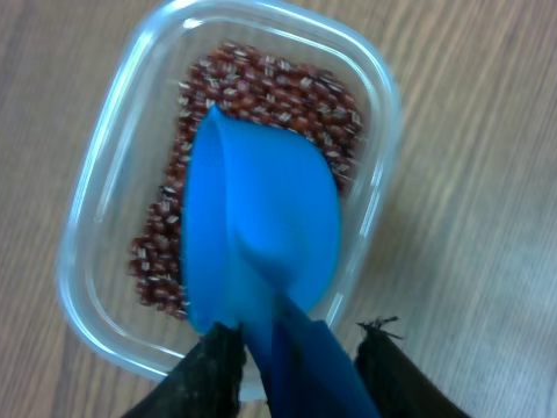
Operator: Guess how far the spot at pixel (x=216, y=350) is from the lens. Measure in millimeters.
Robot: 77 millimeters
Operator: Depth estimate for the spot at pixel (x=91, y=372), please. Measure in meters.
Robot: 0.234 meters
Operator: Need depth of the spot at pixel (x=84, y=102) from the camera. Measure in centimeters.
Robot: 23.1 centimeters
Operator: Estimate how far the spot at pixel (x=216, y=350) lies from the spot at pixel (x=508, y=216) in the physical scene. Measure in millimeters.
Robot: 201 millimeters
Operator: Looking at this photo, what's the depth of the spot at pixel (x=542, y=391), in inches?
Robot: 8.3 inches
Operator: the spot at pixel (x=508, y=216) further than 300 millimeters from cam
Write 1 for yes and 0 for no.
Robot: 0
